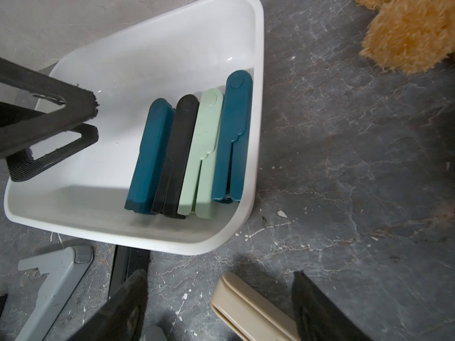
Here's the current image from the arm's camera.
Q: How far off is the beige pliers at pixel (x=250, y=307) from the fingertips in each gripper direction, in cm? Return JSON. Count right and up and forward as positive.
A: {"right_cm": 2.3, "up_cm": -7.1, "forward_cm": 2.9}
